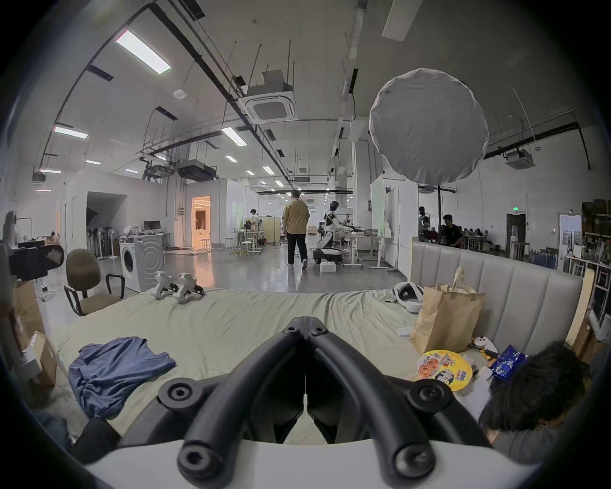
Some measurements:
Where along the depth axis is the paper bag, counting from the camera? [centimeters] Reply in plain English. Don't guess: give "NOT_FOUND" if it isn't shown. It's about 45.3 cm away.
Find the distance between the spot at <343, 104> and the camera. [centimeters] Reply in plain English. Estimated at 398.9 cm.
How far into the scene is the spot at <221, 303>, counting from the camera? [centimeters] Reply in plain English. About 99.1 cm.
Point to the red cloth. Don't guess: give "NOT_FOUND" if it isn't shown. NOT_FOUND
